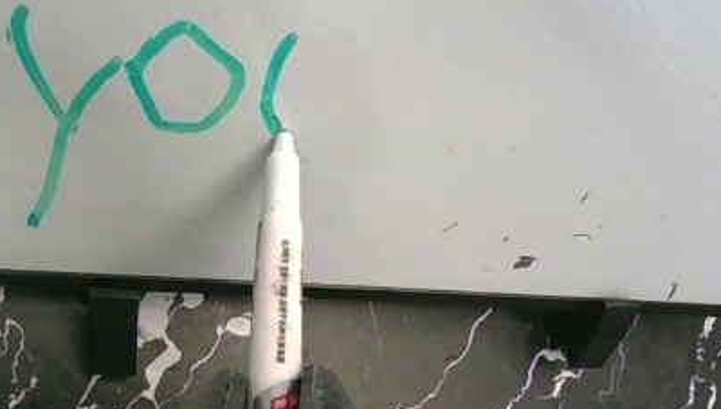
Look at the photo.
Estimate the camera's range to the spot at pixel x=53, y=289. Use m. 0.230
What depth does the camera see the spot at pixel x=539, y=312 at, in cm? 28.5
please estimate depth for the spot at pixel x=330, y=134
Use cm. 19.4
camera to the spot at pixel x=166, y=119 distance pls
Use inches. 7.2
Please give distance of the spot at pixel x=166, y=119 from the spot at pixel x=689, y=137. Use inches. 5.4
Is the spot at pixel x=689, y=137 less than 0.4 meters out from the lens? yes
